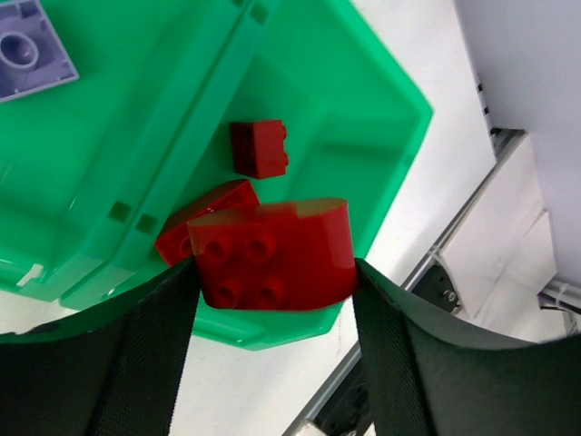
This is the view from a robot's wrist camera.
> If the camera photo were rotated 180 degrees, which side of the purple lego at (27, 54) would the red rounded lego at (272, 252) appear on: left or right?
Left
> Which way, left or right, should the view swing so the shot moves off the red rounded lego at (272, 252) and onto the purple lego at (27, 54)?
Left
